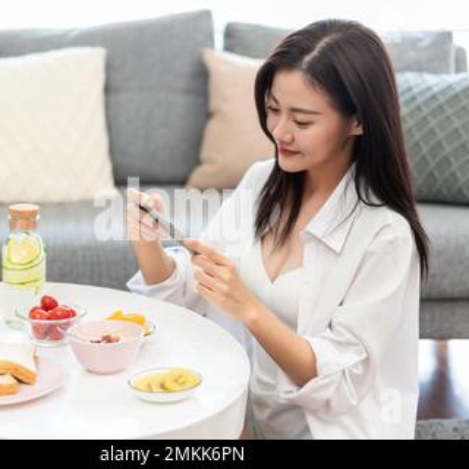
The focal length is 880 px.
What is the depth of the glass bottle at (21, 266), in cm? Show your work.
Opposite edges: (23, 203), (22, 327)
Real span ≈ 21.6 cm
Span in pixels = sqrt((23 - 22)^2 + (327 - 203)^2) = 124 px
Depth = focal length * real span / span in pixels = 880 * 21.6 / 124 = 153.3 cm
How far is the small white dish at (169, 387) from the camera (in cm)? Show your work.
Opposite edges: (127, 383), (202, 381)
Real span ≈ 10.6 cm
Span in pixels = sqrt((202 - 127)^2 + (383 - 381)^2) = 75 px
Depth = focal length * real span / span in pixels = 880 * 10.6 / 75 = 124.4 cm
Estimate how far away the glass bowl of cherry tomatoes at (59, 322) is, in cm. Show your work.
Opposite edges: (66, 304), (37, 342)
Real span ≈ 7.9 cm
Span in pixels = sqrt((66 - 37)^2 + (342 - 304)^2) = 48 px
Depth = focal length * real span / span in pixels = 880 * 7.9 / 48 = 144.8 cm
